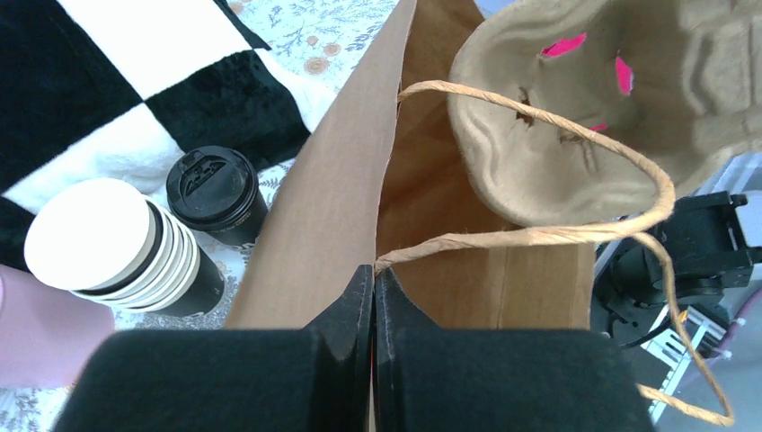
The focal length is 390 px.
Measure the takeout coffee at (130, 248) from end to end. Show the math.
Actual span ≈ 16.9 cm
Edges: (36, 217), (222, 279)
Span in pixels = √((222 - 36)² + (279 - 217)²) = 196 px
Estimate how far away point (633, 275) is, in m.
0.397
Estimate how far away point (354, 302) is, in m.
0.102
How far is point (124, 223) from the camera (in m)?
0.284
